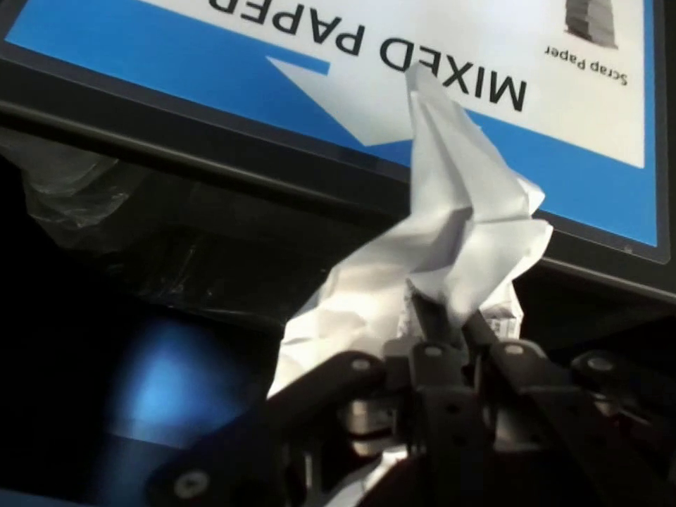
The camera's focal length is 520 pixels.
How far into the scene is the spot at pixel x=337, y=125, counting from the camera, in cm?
Approximately 21.4 centimeters.

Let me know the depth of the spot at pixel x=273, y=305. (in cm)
Roughly 58.1 centimeters from the viewpoint.

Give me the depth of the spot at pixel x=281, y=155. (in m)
I'd say 0.205 meters.

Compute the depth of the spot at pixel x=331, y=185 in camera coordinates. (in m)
The depth is 0.206 meters.

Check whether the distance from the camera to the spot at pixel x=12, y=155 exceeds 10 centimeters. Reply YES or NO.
YES.

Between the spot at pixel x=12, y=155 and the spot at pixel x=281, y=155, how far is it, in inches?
About 6.1 inches.

